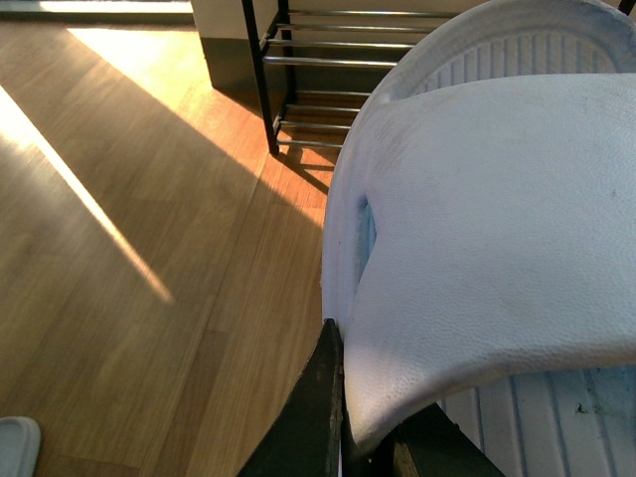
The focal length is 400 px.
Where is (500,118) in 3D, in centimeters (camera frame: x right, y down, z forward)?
(3.6, -2.5, 7.7)

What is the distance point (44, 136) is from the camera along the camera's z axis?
88.7cm

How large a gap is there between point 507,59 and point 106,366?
0.600 m

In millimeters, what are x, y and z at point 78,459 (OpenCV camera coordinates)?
(-294, 265, 479)

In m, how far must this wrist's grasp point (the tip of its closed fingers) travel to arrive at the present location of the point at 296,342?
0.475

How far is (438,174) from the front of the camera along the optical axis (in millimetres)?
74

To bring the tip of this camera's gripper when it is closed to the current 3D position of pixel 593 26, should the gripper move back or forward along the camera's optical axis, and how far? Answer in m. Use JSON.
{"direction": "forward", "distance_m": 0.027}

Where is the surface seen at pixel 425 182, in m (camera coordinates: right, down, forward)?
(0.020, -0.012, 0.075)

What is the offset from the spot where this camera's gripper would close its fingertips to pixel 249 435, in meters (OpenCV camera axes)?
(-0.091, 0.212, 0.379)

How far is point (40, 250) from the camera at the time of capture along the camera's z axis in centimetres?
68.8

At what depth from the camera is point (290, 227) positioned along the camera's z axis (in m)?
0.693

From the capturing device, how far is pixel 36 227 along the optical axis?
2.374ft

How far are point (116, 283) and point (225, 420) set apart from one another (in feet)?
0.968

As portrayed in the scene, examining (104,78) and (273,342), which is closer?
(273,342)

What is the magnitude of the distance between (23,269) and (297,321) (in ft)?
1.582

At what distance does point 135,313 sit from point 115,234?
179mm

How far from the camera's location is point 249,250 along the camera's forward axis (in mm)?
663

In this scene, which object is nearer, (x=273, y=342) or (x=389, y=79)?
(x=389, y=79)

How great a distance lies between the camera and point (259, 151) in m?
0.812

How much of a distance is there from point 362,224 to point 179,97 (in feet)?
3.180

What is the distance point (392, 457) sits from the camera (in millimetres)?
61

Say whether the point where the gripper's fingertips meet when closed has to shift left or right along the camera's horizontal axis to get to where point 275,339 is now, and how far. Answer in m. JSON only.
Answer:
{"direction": "left", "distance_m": 0.068}

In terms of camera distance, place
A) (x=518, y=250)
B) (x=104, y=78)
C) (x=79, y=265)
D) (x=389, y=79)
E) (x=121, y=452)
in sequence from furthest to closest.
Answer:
1. (x=104, y=78)
2. (x=79, y=265)
3. (x=121, y=452)
4. (x=389, y=79)
5. (x=518, y=250)

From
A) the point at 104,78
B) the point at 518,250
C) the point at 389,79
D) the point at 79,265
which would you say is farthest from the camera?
the point at 104,78

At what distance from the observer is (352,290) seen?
0.297 ft

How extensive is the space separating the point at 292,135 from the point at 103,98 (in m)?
0.518

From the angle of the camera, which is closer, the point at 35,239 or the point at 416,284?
the point at 416,284
